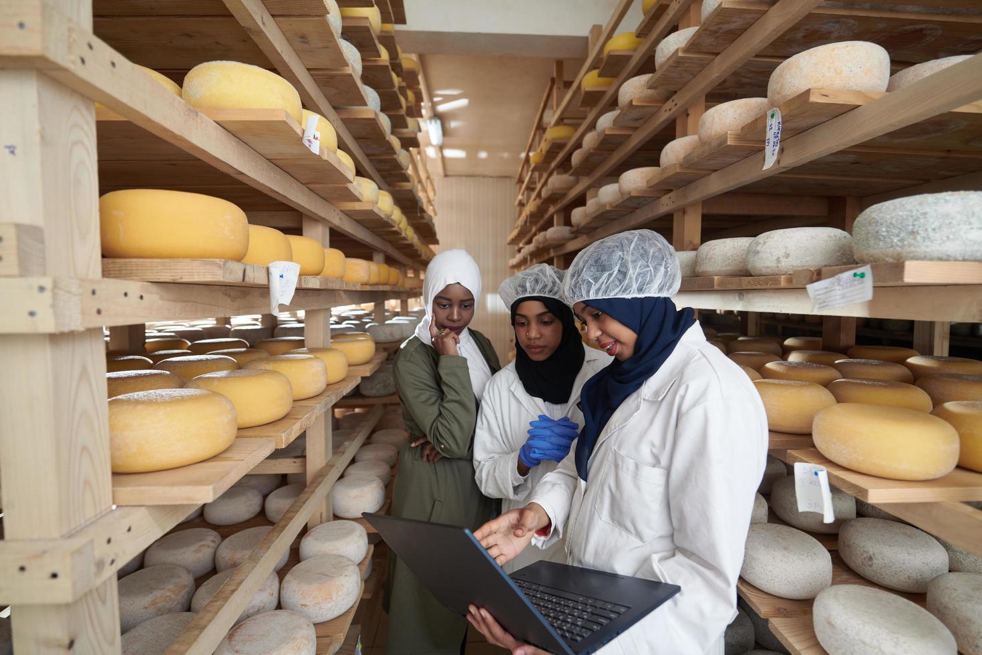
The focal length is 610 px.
Prompt: What distance is the white lab coat at pixel 514,433 from the camera at?
Response: Its depth is about 159.9 centimetres.

Prompt: Tell me the distance between the camera and the laptop keyboard.
Response: Roughly 101.1 centimetres.

Prompt: I want to know how far the navy blue hijab at pixel 633,370 is from the camera.
Response: About 112.5 centimetres from the camera.

Prompt: In the actual world, the laptop keyboard at pixel 570,610 is how far from the woman wearing black hijab at pixel 533,397?
Response: They're about 63.2 centimetres apart.

